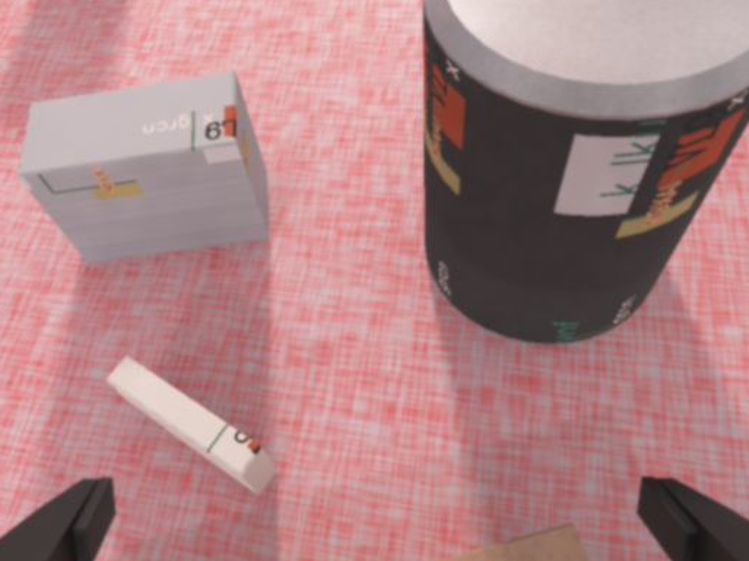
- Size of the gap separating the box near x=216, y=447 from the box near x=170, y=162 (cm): 5.0
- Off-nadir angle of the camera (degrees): 29
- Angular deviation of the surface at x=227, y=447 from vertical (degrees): 90
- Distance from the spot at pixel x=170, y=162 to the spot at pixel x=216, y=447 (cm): 8.5
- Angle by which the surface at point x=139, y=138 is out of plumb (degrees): 90
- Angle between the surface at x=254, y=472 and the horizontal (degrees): 90
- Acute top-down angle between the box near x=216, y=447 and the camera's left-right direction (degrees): 32
